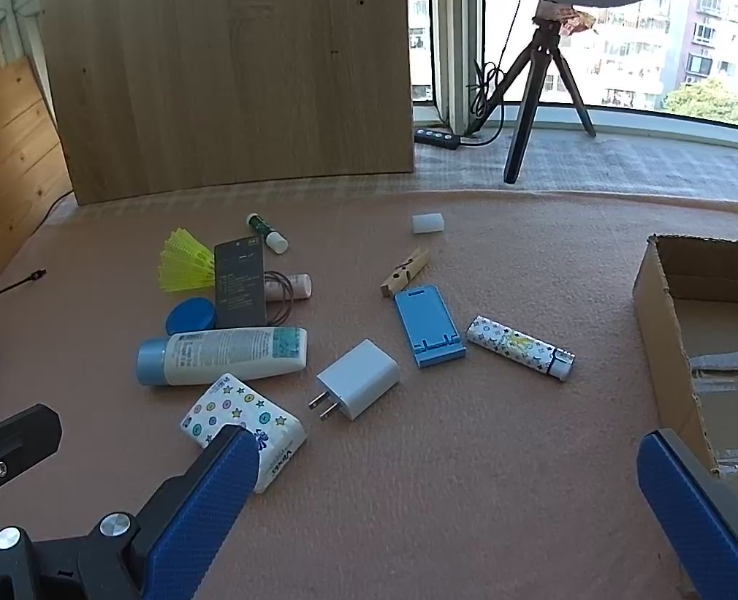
the point at (x=442, y=548) depth from viewpoint: 0.23 meters
the point at (x=645, y=387) range from camera: 0.28 meters
straight-line distance the point at (x=564, y=295) to the point at (x=408, y=594): 0.26 meters
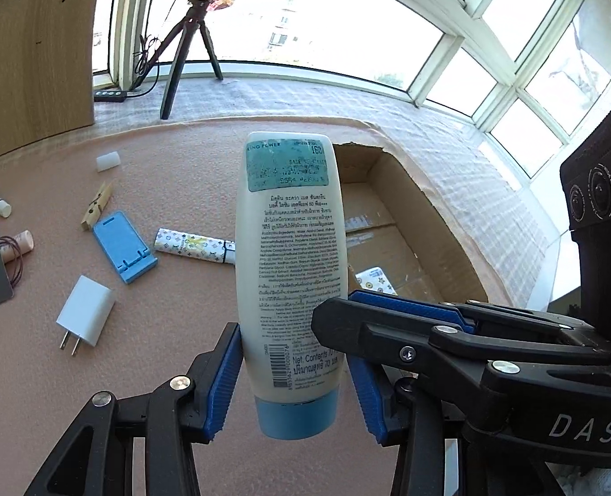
the point at (x=517, y=282) depth from viewpoint: 0.46 meters
the point at (x=299, y=45) range from camera: 0.53 meters
straight-line distance the point at (x=299, y=45) to the point at (x=158, y=465): 0.73 meters
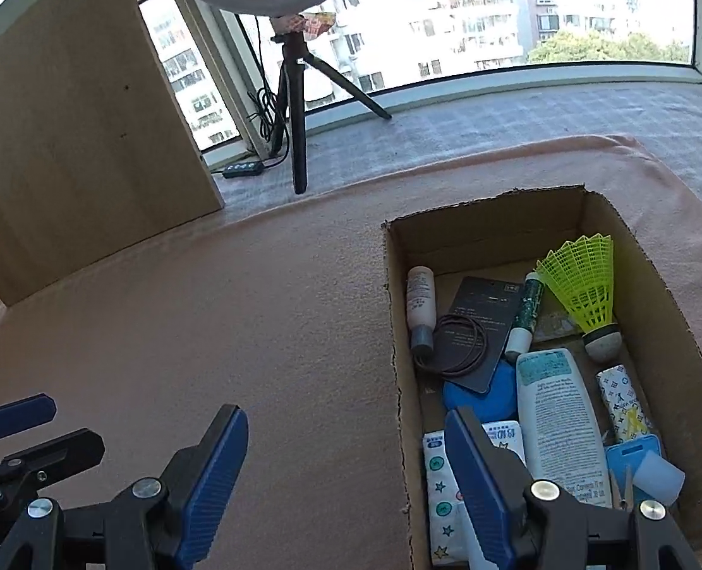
the point at (x=555, y=343) depth from viewpoint: 0.24 meters
the point at (x=579, y=19) range from camera: 0.46 meters
straight-line distance the point at (x=139, y=399) to the point at (x=234, y=425): 0.28 meters
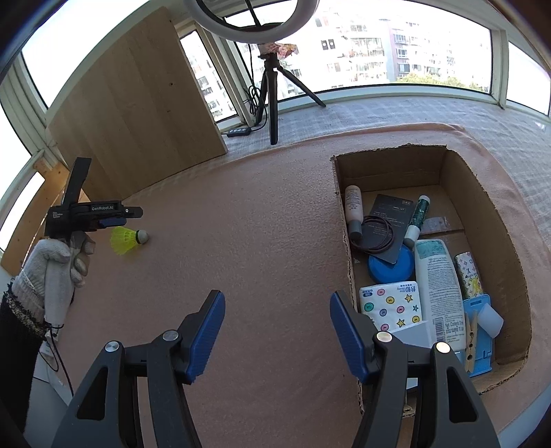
the point at (x=211, y=81) depth from viewpoint: 0.42 meters
the point at (x=195, y=337) range from camera: 0.07 meters
straight-line distance the point at (x=199, y=273) to the point at (x=287, y=188): 0.18 meters
